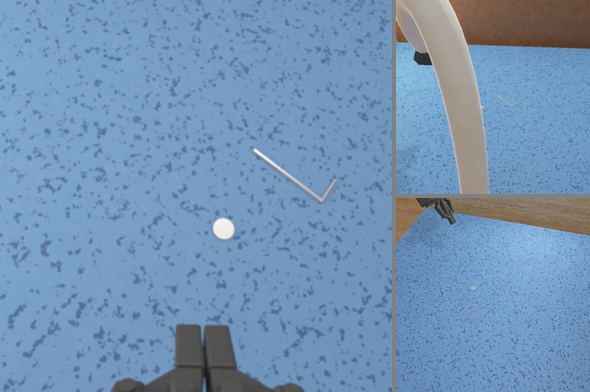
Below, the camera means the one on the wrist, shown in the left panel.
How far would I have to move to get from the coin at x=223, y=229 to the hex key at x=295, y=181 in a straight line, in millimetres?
92 mm
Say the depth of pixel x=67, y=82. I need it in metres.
0.381 m
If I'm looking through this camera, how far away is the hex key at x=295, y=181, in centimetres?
39.2 cm
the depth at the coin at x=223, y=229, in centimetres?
36.3 cm
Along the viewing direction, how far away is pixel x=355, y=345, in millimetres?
356 mm
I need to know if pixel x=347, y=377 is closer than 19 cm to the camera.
no
